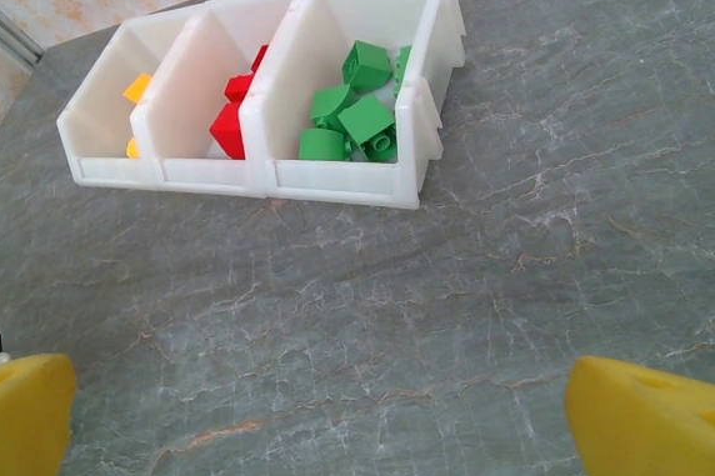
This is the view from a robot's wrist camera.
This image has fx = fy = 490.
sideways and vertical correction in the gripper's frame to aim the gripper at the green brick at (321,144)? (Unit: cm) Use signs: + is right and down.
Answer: (+0.1, +5.3)
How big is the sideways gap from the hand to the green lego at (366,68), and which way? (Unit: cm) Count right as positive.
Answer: +3.8
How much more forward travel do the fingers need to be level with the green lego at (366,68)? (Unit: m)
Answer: 0.334
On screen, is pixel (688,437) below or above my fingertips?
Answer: below
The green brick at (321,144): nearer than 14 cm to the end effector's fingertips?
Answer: no
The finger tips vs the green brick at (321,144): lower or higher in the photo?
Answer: lower
